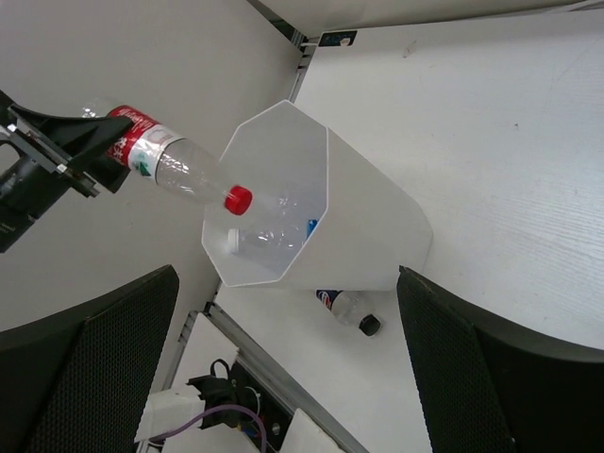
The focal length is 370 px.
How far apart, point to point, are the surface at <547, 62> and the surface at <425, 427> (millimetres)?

537 millimetres

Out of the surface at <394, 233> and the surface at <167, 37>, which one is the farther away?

the surface at <167, 37>

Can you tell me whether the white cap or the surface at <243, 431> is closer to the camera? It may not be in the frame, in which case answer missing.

the white cap

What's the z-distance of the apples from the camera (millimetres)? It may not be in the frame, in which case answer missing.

missing

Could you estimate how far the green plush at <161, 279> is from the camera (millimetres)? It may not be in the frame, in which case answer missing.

missing

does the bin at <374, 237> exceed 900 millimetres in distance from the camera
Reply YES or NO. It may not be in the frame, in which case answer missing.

NO

